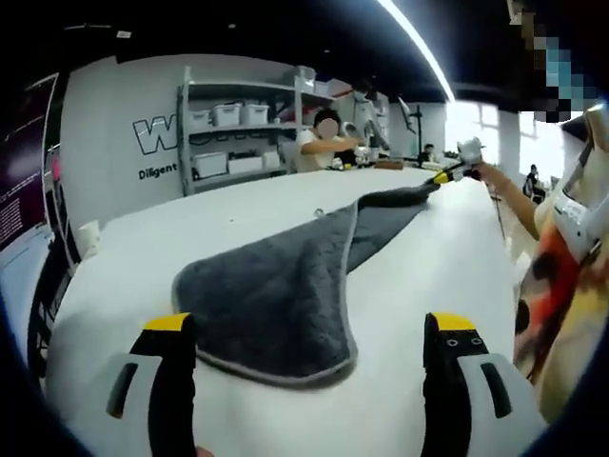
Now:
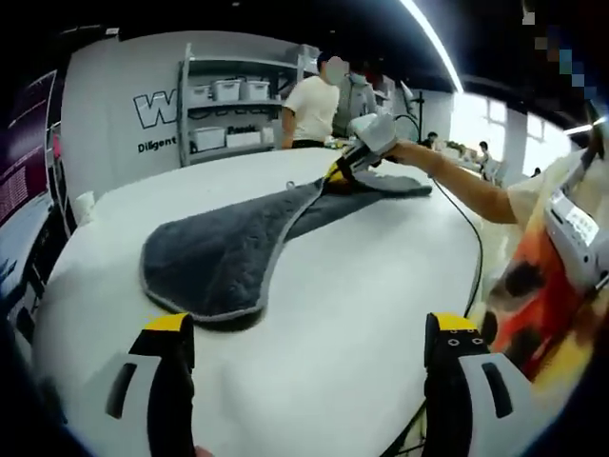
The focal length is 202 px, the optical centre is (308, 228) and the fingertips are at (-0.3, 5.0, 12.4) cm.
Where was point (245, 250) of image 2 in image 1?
[317, 295]
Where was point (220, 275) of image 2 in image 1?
[299, 326]
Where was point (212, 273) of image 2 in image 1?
[287, 325]
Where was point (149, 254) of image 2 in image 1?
[185, 302]
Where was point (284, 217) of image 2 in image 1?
[338, 251]
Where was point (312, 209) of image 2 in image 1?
[359, 239]
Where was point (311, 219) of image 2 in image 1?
[361, 249]
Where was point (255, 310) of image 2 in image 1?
[351, 361]
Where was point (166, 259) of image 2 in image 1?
[209, 307]
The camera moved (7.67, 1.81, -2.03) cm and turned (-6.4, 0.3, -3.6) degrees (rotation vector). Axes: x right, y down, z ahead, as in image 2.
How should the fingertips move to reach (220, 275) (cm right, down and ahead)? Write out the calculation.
Match in image 1: (299, 326)
Lens distortion: too large to triangulate
Estimated depth ≈ 19.0 cm
Right of the camera ≈ -9.1 cm
Down from the camera ≈ 4.9 cm
Offset = (right, down, depth) - fingertips = (-9.1, 4.9, 19.0) - (-0.3, 5.0, 12.4) = (-8.8, -0.1, 6.6) cm
Between the fingers? no
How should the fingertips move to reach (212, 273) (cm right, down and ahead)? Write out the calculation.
Match in image 1: (287, 325)
Lens distortion: too large to triangulate
Estimated depth ≈ 19.4 cm
Right of the camera ≈ -10.2 cm
Down from the camera ≈ 4.8 cm
Offset = (right, down, depth) - fingertips = (-10.2, 4.8, 19.4) - (-0.3, 5.0, 12.4) = (-9.9, -0.2, 7.0) cm
Between the fingers? no
